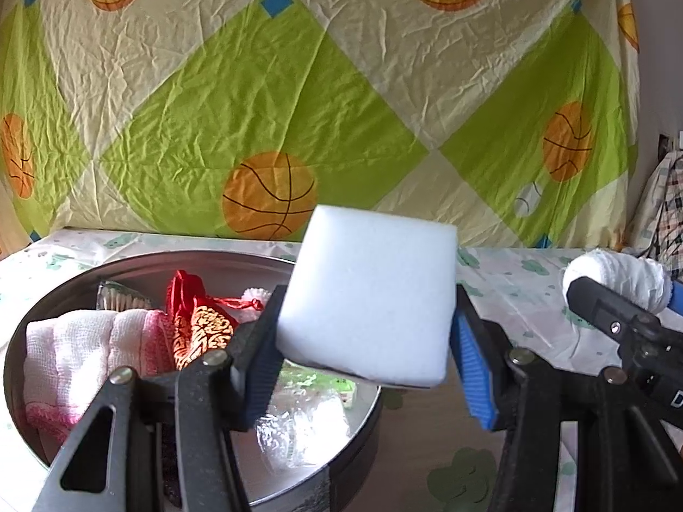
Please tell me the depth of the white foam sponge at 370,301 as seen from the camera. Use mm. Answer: Its depth is about 99 millimeters.
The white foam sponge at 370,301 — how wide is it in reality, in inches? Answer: I'd say 2.1 inches.
